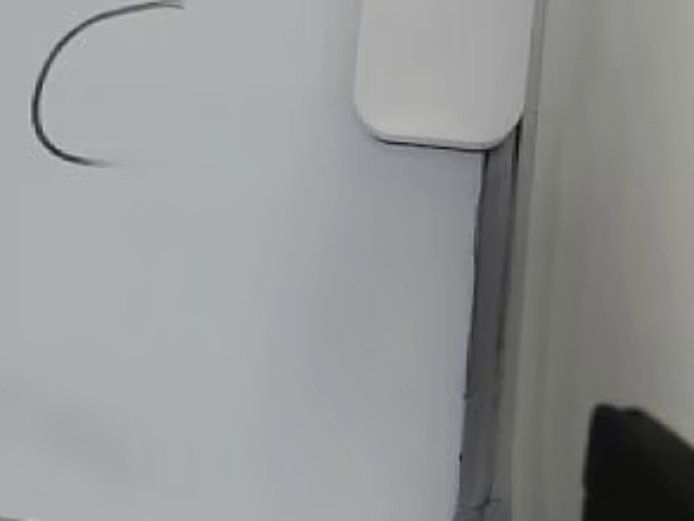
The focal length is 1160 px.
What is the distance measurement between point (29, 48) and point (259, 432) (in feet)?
0.575

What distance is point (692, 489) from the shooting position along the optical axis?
4.01 inches

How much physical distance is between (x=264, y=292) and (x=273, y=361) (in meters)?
0.026

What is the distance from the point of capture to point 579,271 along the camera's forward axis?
42.6 cm

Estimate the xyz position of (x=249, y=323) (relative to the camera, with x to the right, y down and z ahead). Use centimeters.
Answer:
(-3.5, 2.3, 42.1)

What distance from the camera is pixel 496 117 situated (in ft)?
1.402

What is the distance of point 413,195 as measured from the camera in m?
0.429

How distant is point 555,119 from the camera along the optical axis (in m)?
0.438

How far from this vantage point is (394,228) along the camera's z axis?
0.427 m

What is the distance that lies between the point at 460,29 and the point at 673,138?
8.8 cm

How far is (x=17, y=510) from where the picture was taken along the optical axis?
409 mm

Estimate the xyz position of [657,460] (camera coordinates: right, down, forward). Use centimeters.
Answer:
(2.8, 1.8, 10.7)

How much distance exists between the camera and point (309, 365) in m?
0.417

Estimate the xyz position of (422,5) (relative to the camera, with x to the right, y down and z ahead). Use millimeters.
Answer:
(28, -96, 440)

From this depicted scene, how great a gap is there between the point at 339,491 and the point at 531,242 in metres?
0.113

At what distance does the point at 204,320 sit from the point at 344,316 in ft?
0.168

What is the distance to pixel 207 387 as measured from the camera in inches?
16.39

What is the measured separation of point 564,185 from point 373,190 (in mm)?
70
